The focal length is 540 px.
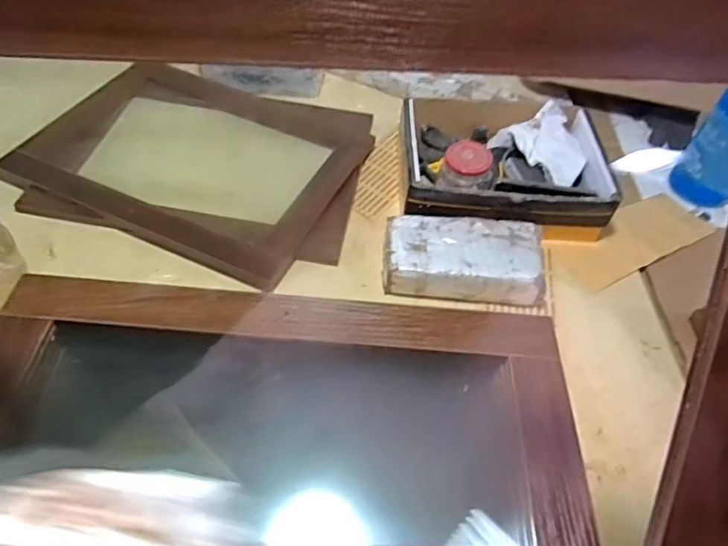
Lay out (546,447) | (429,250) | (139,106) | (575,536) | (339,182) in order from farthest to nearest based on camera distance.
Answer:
(139,106) → (339,182) → (429,250) → (546,447) → (575,536)

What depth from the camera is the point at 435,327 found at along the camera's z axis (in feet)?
1.550

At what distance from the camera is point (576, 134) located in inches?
34.26

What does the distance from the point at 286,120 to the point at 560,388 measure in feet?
2.218

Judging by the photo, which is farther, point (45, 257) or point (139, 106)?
point (139, 106)

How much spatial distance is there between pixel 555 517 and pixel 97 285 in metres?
0.413

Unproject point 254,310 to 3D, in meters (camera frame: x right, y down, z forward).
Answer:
(-0.095, 0.033, 0.469)

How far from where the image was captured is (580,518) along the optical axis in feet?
1.225

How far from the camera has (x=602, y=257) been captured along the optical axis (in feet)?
2.680

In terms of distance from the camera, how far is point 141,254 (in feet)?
2.438

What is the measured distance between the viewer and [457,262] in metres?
0.700

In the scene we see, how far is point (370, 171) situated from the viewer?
2.897 ft

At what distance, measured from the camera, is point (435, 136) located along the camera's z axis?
910mm

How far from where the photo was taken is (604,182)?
788 millimetres

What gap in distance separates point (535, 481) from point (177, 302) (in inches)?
12.73

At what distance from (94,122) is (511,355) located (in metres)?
0.819

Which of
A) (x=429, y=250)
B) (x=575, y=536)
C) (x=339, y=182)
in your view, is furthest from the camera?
(x=339, y=182)

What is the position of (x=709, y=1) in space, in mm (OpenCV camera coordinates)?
(131, -104, 205)

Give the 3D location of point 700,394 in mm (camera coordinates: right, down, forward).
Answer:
(167, 60, 267)

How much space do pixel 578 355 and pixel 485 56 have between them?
0.564 meters

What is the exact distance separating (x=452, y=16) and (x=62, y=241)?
69.6 centimetres

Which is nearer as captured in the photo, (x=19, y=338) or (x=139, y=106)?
(x=19, y=338)

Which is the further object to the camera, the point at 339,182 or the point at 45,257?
the point at 339,182
